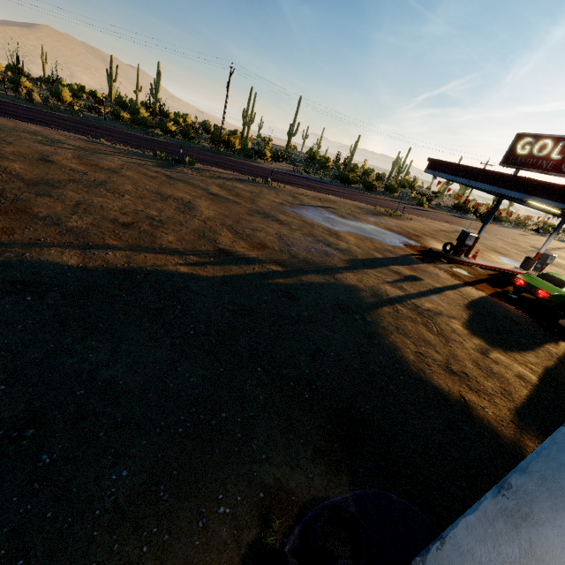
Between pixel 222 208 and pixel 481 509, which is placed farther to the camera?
pixel 222 208

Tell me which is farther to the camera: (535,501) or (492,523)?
(492,523)

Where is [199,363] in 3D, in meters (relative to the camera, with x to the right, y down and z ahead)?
(-1.41, 1.38, 4.84)

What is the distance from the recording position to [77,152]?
14930 mm

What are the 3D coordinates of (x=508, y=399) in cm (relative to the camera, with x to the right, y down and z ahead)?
(489, 253, 610)

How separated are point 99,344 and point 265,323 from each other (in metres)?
3.13

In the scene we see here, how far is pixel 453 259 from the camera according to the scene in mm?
16484

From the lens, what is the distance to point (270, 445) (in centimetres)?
382

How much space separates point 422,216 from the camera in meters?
28.7

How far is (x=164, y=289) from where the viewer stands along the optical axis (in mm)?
6512

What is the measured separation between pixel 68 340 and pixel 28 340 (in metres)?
0.50

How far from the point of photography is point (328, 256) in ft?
36.8

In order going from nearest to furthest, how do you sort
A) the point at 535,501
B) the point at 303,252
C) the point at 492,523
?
the point at 535,501, the point at 492,523, the point at 303,252

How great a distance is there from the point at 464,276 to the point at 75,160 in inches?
788

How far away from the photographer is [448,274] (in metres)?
13.6

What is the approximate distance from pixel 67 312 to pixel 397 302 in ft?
28.2

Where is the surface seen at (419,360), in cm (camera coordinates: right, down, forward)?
(324, 184, 666)

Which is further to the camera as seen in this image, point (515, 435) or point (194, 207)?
point (194, 207)

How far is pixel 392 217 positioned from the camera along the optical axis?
23.8 m

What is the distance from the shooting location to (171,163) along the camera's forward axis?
18.5m

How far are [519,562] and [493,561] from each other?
17 cm

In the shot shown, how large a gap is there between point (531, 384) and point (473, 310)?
3.82 meters

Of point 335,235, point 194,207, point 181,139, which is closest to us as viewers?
point 194,207
